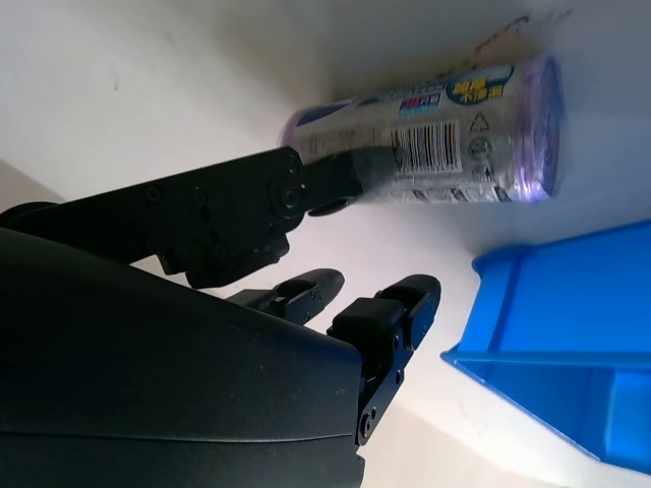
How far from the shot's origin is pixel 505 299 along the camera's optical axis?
207mm

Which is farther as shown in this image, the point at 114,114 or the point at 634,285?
the point at 114,114

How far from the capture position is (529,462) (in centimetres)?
61.9

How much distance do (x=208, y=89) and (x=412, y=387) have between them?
47.3 centimetres

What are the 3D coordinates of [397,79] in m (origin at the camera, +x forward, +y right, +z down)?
(0.174, 0.028, -0.072)

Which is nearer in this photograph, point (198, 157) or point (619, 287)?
point (619, 287)

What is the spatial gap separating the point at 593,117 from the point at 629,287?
0.07m

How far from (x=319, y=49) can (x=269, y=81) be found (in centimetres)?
3.9

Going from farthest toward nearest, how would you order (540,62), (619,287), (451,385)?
1. (451,385)
2. (619,287)
3. (540,62)

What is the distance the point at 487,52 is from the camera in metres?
0.15

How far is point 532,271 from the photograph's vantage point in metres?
0.21

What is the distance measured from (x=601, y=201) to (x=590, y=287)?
0.133 ft

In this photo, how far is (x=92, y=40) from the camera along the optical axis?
0.781 ft

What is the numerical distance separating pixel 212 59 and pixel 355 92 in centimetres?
8.1

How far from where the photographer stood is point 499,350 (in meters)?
0.19

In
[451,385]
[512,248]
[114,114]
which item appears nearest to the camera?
[512,248]

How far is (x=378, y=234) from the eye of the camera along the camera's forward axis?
27.6 cm

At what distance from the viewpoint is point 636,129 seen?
0.497ft

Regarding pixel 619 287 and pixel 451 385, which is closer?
pixel 619 287

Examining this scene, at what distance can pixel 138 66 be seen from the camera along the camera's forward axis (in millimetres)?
239

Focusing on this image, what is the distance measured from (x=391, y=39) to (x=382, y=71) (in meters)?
0.01

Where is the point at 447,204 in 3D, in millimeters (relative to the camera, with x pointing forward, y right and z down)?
(225, 64, -23)

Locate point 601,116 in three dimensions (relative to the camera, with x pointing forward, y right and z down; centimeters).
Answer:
(15.2, 10.3, -4.9)
